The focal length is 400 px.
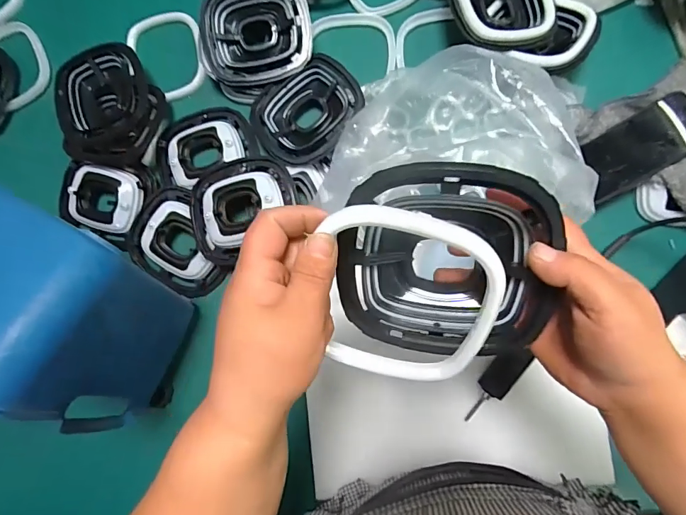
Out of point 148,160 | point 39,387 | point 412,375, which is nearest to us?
point 412,375

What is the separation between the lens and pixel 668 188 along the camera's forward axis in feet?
1.56

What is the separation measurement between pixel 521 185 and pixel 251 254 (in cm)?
16.6

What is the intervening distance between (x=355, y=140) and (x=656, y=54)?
1.336ft

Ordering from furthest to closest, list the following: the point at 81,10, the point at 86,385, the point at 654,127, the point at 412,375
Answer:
the point at 81,10
the point at 654,127
the point at 86,385
the point at 412,375

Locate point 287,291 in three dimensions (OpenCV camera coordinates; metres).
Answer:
(-0.031, 0.019, 0.226)

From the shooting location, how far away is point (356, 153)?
514 mm

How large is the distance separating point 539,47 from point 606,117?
0.398 feet

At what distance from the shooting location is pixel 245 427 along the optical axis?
0.710 ft

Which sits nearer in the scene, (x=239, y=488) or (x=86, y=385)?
(x=239, y=488)

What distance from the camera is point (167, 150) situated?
56.8 centimetres

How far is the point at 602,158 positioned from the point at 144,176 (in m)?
0.61

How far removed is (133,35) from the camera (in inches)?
23.46

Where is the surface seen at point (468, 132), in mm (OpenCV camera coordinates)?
(163, -164, 527)

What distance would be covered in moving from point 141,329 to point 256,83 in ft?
1.14

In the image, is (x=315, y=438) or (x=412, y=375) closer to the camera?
(x=412, y=375)

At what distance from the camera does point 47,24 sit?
2.149ft

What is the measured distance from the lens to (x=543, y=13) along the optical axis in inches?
19.48

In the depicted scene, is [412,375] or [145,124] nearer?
[412,375]

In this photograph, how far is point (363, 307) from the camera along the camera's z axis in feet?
0.96

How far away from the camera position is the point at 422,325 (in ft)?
0.94

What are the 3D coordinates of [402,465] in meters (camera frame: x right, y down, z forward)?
(0.072, 0.252, 0.491)

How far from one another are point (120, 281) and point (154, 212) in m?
0.22
